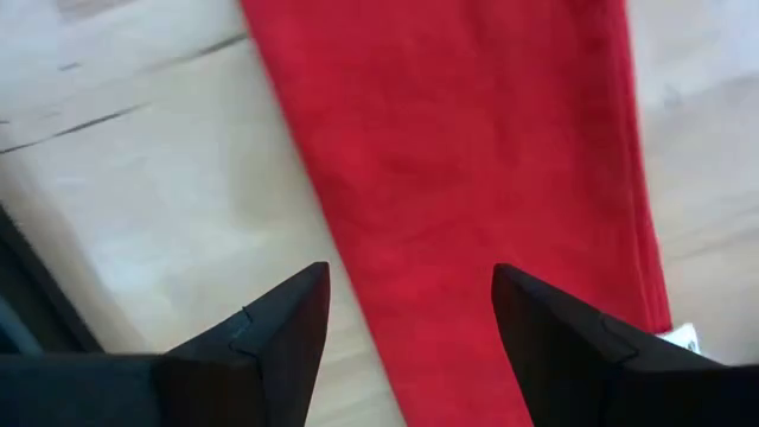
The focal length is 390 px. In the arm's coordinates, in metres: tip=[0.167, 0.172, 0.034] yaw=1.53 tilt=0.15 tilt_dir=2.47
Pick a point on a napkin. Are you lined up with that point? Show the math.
Napkin: pixel (474, 178)
Going straight down, the gripper lands at: (401, 247)
Error right in the image: about 0.026 m
Error up in the image: about 0.025 m
Image right, in the arm's axes = (cos(yaw), sin(yaw)) = (cos(1.53), sin(1.53)) = (0.041, 0.999)
Image up, in the arm's axes = (-sin(yaw), cos(yaw)) = (-0.999, 0.041)
Move = error right * image right + error up * image up = 0.026 * (0.041, 0.999) + 0.025 * (-0.999, 0.041) = (-0.024, 0.027) m
Goal = tip + move = (0.167, 0.172) + (-0.024, 0.027) = (0.143, 0.199) m
Distance to move = sqrt((-0.024)^2 + 0.027^2) = 0.036 m
Lined up (within 0.02 m)? 0.036 >= 0.02, so no
